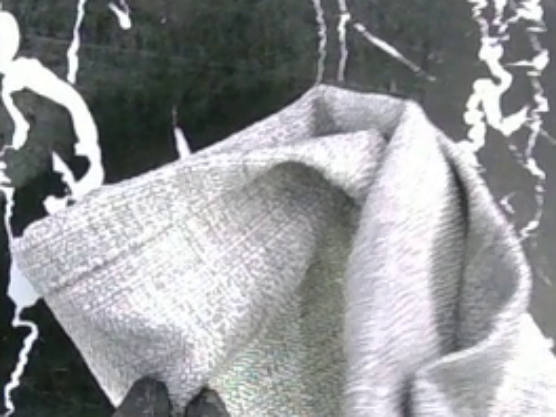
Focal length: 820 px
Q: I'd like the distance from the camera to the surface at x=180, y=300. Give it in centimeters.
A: 13.5 centimeters.
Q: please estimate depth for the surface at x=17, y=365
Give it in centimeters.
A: 14.9 centimeters.
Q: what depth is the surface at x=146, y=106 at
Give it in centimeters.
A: 15.7 centimeters.
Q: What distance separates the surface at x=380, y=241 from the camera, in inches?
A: 5.1 inches.
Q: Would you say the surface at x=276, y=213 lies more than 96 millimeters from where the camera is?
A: Yes.
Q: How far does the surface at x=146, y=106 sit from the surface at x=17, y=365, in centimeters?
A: 5.5 centimeters.
